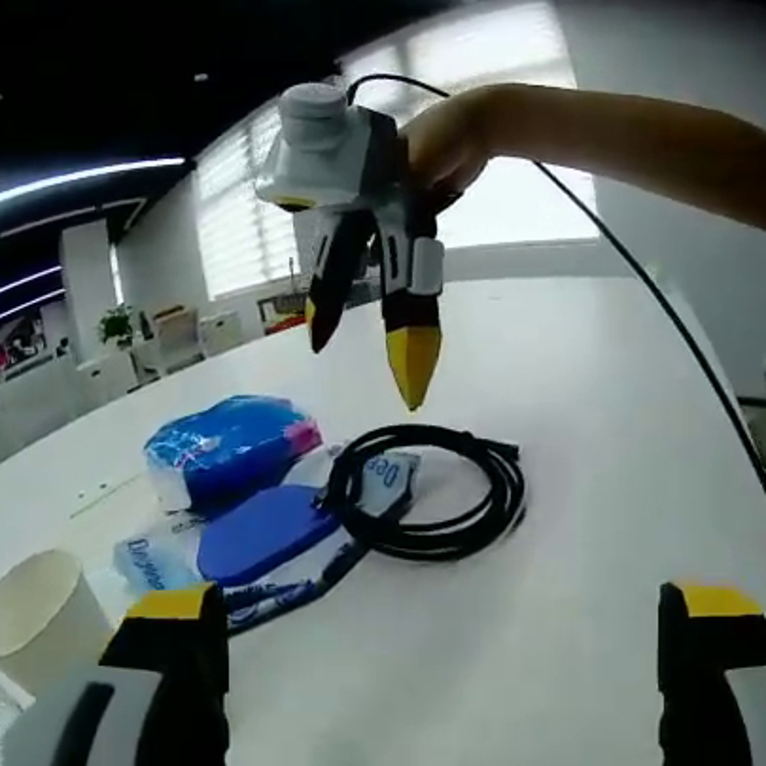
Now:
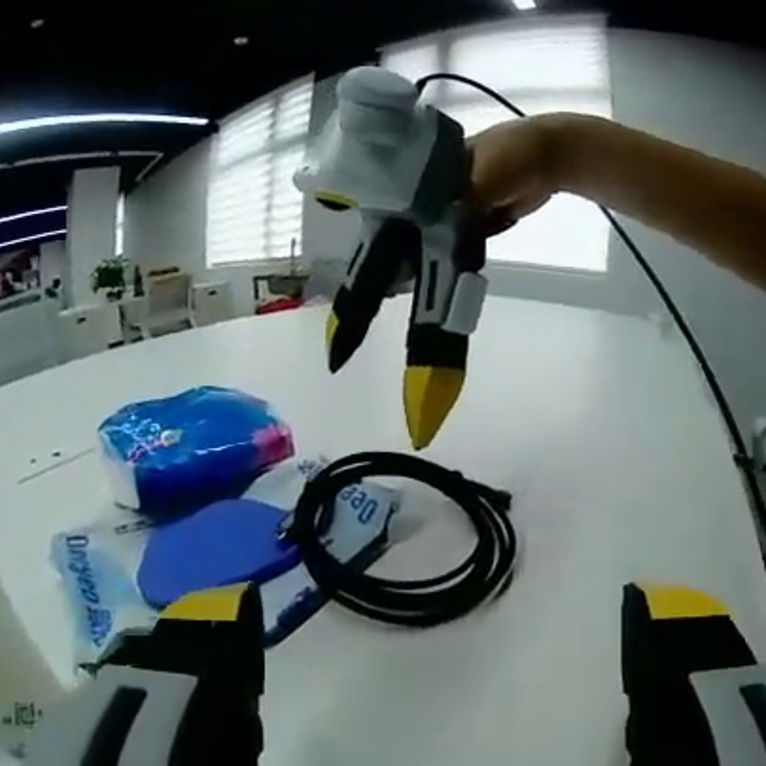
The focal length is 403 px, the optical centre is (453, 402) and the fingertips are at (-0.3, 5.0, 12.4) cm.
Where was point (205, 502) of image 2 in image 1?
[249, 494]
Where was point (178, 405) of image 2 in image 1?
[213, 416]
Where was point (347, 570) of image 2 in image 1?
[382, 523]
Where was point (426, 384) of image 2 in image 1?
[406, 346]
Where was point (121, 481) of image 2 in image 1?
[171, 488]
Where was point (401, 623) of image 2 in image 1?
[433, 560]
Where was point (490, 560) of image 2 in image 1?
[504, 498]
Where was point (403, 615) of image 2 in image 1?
[434, 553]
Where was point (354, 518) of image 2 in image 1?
[380, 483]
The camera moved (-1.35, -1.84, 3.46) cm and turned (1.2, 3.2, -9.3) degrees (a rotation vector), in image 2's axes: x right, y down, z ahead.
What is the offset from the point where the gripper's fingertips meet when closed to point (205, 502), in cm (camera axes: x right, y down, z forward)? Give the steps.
Match in image 1: (249, 494)
Lens distortion: too large to triangulate
Depth: about 21.8 cm
Right of the camera: about -16.0 cm
Down from the camera: about 6.4 cm
From the fingertips = (right, down, depth) - fingertips = (-16.0, 6.4, 21.8) - (-0.3, 5.0, 12.4) = (-15.7, 1.4, 9.4) cm
Between the fingers? no
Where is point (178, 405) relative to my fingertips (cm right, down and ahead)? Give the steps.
Match in image 1: (213, 416)
Lens distortion: too large to triangulate
Depth: about 24.5 cm
Right of the camera: about -20.1 cm
Down from the camera: about 0.2 cm
From the fingertips = (right, down, depth) - fingertips = (-20.1, 0.2, 24.5) - (-0.3, 5.0, 12.4) = (-19.8, -4.8, 12.1) cm
Between the fingers? no
